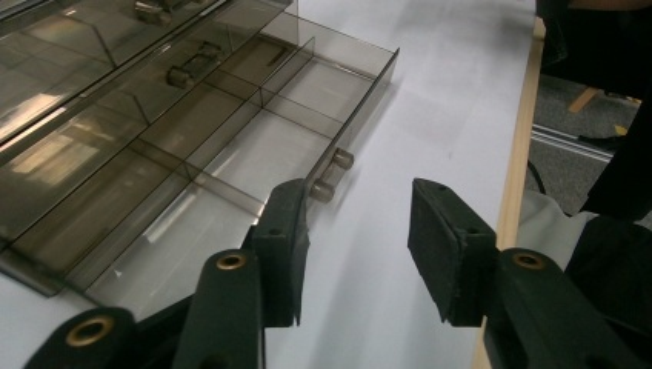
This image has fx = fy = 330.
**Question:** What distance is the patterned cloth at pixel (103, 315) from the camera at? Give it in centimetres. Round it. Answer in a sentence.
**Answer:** I can't spot any patterned cloth.

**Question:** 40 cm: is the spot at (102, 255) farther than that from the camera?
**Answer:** no

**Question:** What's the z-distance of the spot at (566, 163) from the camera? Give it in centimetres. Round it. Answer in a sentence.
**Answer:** The spot at (566, 163) has a depth from the camera of 118 cm.

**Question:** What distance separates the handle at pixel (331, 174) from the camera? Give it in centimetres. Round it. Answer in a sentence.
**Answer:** The distance from the camera to the handle at pixel (331, 174) comes out to 18 cm.

